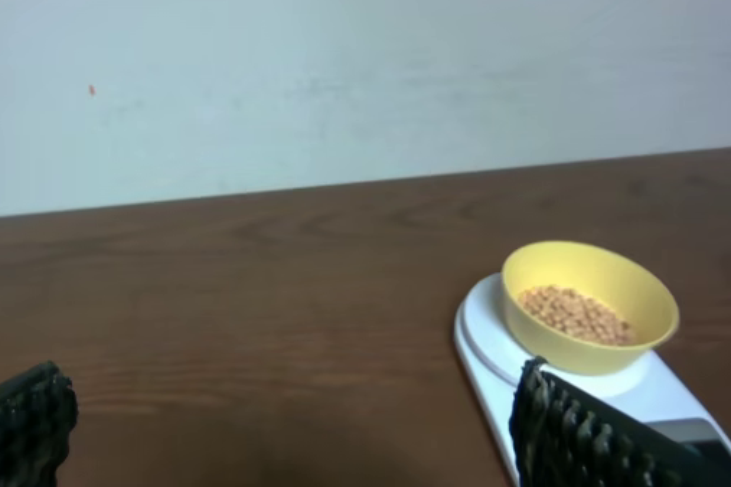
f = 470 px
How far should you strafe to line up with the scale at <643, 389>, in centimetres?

26.1 centimetres right

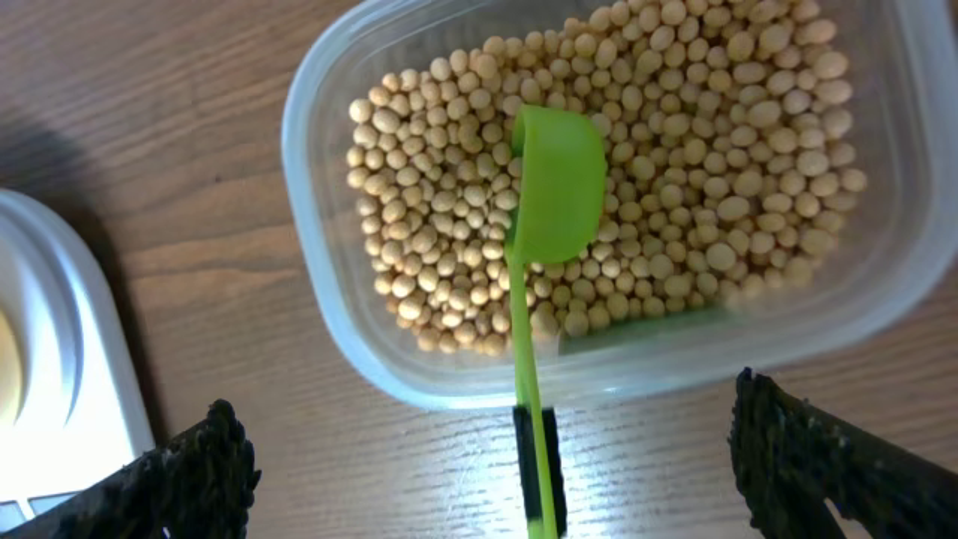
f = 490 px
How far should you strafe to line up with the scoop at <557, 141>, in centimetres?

2.2 centimetres right

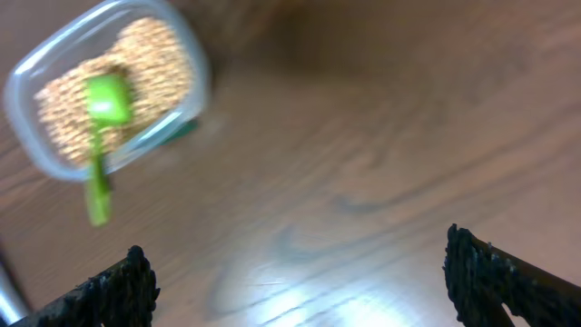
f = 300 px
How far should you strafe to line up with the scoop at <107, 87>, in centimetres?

15.3 centimetres left

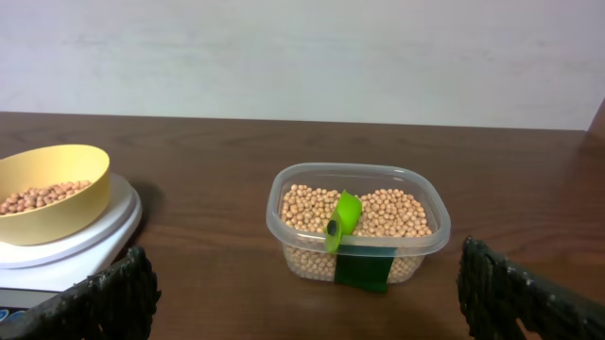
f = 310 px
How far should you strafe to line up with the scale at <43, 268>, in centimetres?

22.8 centimetres left

